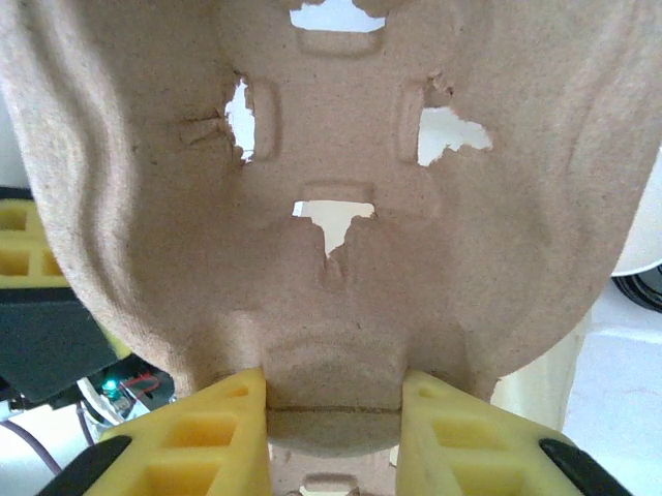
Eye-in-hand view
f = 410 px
Pixel (48, 151) — depth?
2.6 in
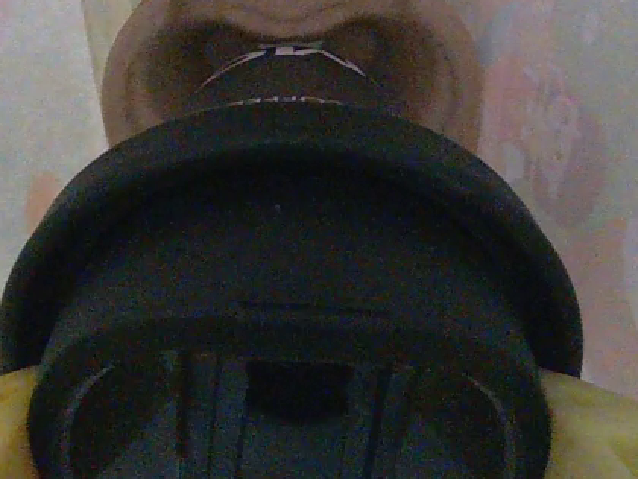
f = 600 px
The takeout coffee at (293, 283) — depth?
2.5 in
